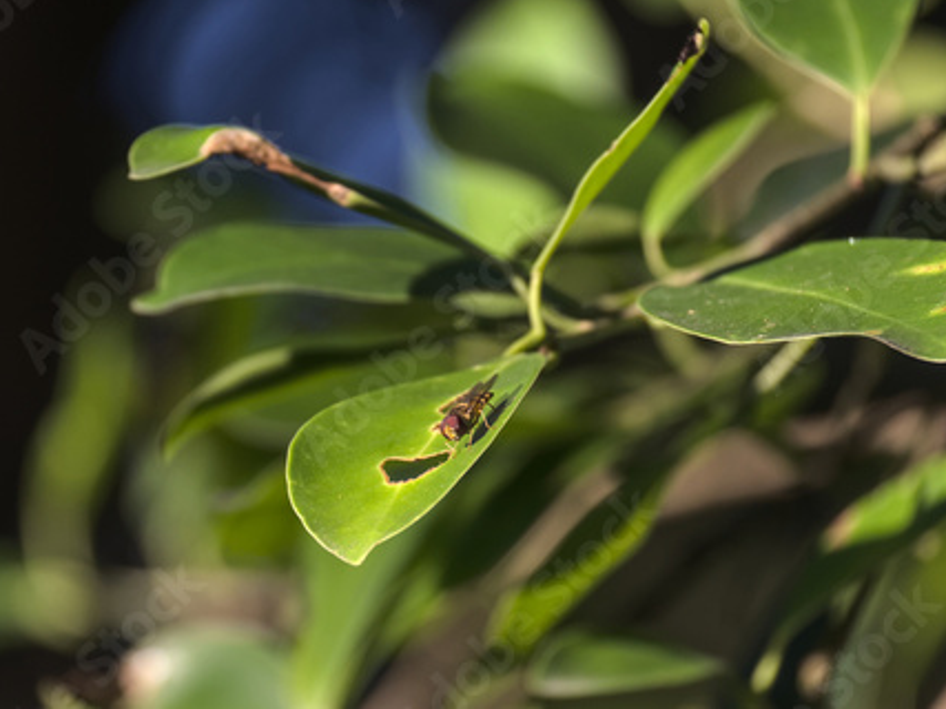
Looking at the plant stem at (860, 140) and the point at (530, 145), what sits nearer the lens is the plant stem at (860, 140).
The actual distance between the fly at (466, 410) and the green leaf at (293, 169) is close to 3.6 centimeters.
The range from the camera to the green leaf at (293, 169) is 20.4 centimeters.
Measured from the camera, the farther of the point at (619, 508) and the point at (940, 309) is the point at (619, 508).
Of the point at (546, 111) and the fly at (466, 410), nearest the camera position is the fly at (466, 410).
